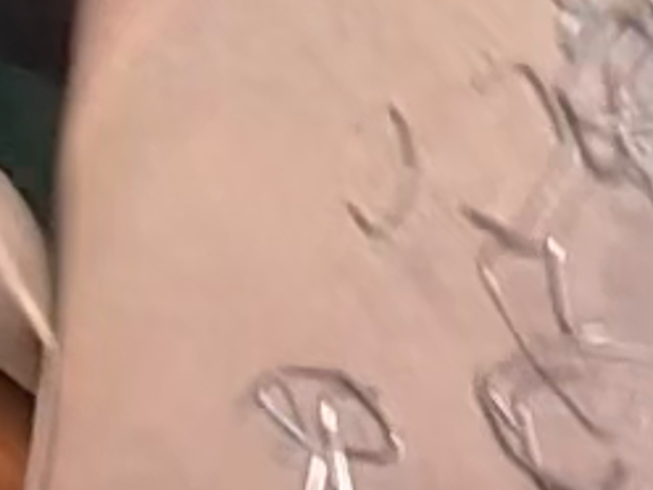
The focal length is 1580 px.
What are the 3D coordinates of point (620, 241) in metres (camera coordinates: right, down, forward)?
(0.064, -0.001, 0.340)

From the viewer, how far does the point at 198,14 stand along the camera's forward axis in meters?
0.362

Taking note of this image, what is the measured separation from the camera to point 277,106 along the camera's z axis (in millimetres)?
356

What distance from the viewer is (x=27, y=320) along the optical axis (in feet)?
1.195

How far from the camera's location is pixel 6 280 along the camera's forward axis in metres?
0.367

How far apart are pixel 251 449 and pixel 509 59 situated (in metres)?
0.103

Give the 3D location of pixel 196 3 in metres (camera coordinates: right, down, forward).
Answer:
(-0.029, -0.055, 0.363)

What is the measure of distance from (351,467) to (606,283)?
0.068 metres

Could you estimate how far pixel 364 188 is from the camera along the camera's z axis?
1.150 feet

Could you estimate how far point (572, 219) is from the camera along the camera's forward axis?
343 millimetres

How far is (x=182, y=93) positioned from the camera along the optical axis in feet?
1.175

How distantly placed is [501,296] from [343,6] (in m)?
0.075

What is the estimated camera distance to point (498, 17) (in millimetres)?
352

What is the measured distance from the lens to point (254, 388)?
0.347 metres

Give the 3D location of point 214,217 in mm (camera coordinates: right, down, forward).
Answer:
(-25, -6, 354)

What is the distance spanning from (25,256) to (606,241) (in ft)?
0.440

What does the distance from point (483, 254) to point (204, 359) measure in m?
0.066
